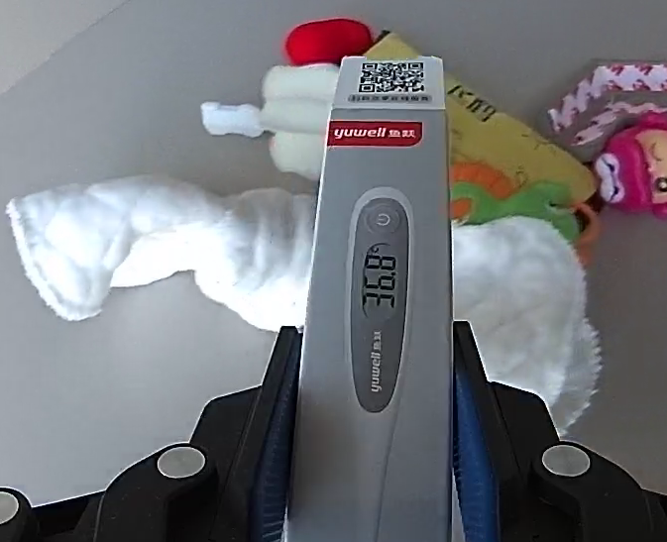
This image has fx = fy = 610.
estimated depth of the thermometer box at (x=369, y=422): 4 in
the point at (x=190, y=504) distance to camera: 3 in
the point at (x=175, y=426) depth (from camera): 8 in
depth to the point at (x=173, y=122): 12 in
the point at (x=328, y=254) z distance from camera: 5 in
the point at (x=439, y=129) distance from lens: 5 in
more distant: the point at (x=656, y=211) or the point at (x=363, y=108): The point at (x=656, y=211)
